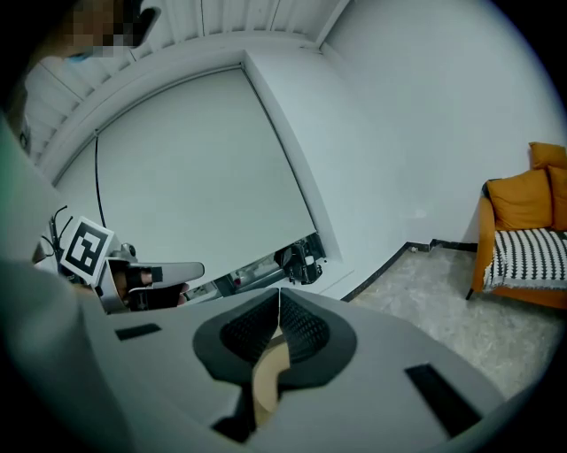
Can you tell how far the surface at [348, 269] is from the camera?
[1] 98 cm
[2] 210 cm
1
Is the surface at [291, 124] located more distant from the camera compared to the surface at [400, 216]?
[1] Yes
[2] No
2
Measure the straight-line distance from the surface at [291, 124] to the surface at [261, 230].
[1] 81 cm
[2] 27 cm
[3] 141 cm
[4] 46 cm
1
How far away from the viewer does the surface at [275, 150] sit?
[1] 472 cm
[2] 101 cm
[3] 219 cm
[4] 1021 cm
2
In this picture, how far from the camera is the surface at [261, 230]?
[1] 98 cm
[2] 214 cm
1
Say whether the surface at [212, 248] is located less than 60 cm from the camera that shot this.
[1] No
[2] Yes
1
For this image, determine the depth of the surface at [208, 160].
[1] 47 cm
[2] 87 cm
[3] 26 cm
2
